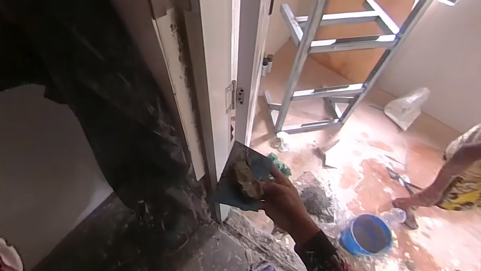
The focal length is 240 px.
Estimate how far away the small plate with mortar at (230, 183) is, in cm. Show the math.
Endpoints: (255, 150), (231, 206)
Real span ≈ 12.9 cm
Span in pixels = √((255 - 231)² + (206 - 150)²) = 61 px
Depth = focal length · real span / span in pixels = 240 · 12.9 / 61 = 50.8 cm
